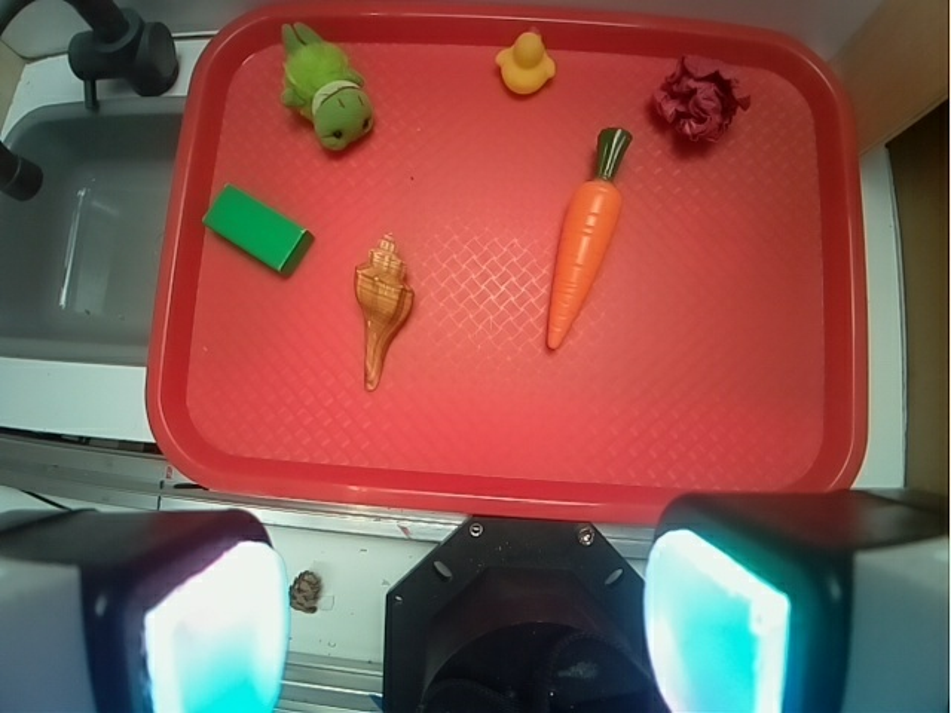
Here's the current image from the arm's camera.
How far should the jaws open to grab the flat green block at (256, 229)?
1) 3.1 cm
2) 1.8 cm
1) 3.1 cm
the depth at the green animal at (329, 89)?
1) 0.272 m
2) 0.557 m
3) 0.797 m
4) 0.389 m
1) 0.272 m
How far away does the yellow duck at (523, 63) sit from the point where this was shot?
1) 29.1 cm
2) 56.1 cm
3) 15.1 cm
1) 29.1 cm
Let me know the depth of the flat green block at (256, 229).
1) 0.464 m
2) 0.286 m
2) 0.286 m
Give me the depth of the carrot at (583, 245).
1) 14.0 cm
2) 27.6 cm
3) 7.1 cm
2) 27.6 cm
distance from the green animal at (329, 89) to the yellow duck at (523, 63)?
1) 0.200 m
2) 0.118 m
2) 0.118 m
